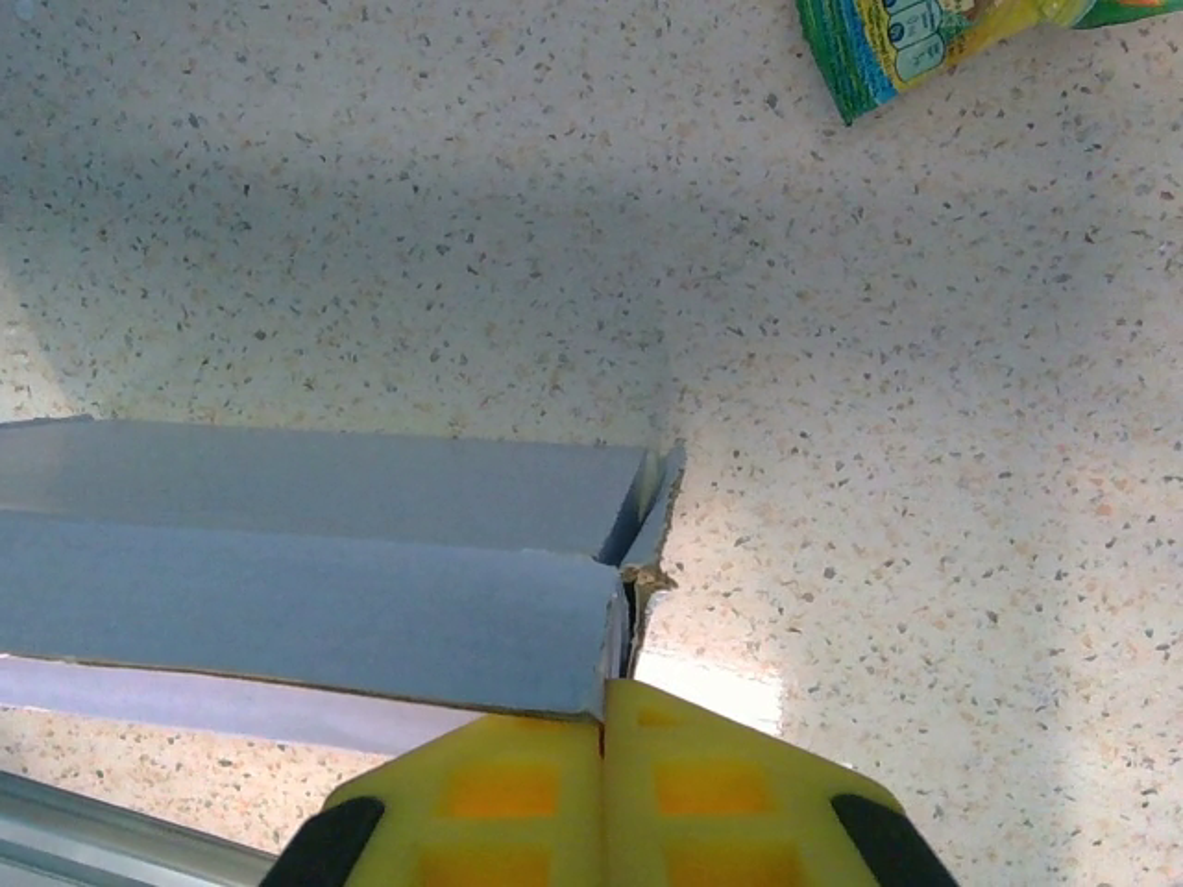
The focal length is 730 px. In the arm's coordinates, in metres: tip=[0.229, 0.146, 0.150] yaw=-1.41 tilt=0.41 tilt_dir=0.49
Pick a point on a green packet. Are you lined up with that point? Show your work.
Green packet: pixel (877, 47)
Where the gripper would land: (662, 527)
Error right in the picture ≈ 0.057 m
Error up in the picture ≈ 0.132 m
Picture right, in the arm's axes = (cos(yaw), sin(yaw)) = (cos(-1.41), sin(-1.41)) = (0.160, -0.987)
Picture up, in the arm's axes = (-sin(yaw), cos(yaw)) = (0.987, 0.160)
Move = error right × picture right + error up × picture up = 0.057 × (0.160, -0.987) + 0.132 × (0.987, 0.160) = (0.139, -0.035) m
Target = tip + move = (0.229, 0.146) + (0.139, -0.035) = (0.368, 0.111) m
Distance to move = √(0.139² + (-0.035)²) = 0.143 m
Lined up (within 0.02 m)? 0.143 ≥ 0.02, so no
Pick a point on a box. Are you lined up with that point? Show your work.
Box: pixel (363, 592)
Where the gripper would land: (662, 527)
Error right in the picture ≈ -0.028 m
Error up in the picture ≈ 0.019 m (measured parallel to the ground, though from here the point appears below the landing spot)
Picture right, in the arm's axes = (cos(yaw), sin(yaw)) = (cos(-1.41), sin(-1.41)) = (0.160, -0.987)
Picture up, in the arm's axes = (-sin(yaw), cos(yaw)) = (0.987, 0.160)
Move = error right × picture right + error up × picture up = -0.028 × (0.160, -0.987) + 0.019 × (0.987, 0.160) = (0.014, 0.031) m
Target = tip + move = (0.229, 0.146) + (0.014, 0.031) = (0.243, 0.177) m
Distance to move = √(0.014² + 0.031²) = 0.034 m
Lined up (within 0.02 m)? 0.034 ≥ 0.02, so no
